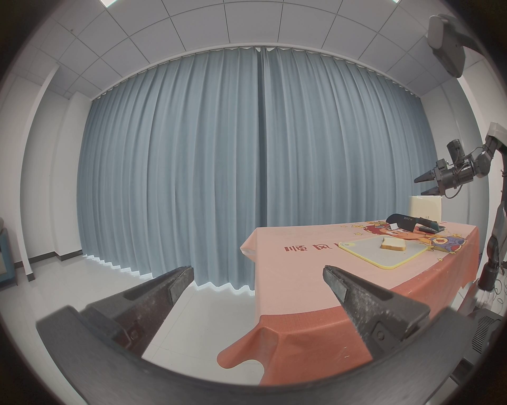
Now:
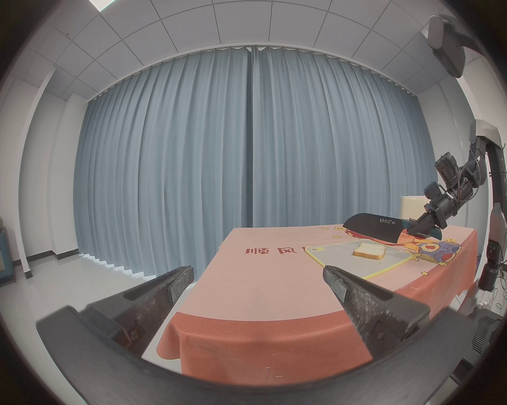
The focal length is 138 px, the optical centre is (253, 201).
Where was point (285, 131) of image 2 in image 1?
[297, 132]
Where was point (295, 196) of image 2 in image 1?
[307, 195]
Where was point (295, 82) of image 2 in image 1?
[305, 83]
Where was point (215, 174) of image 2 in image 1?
[229, 174]
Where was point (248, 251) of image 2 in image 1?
[287, 248]
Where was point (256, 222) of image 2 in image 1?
[270, 222]
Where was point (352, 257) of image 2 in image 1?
[381, 250]
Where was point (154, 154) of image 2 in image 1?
[164, 154]
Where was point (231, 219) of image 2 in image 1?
[244, 219]
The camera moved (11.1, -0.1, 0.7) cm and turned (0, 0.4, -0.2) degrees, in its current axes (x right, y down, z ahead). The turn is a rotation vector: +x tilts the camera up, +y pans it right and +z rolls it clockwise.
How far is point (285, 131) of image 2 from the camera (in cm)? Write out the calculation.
Same point in image 1: (297, 132)
Lens distortion: too large to triangulate
Depth ~ 118.1 cm
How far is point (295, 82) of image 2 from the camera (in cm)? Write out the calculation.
Same point in image 1: (305, 83)
Lens distortion: too large to triangulate
Depth ~ 116.8 cm
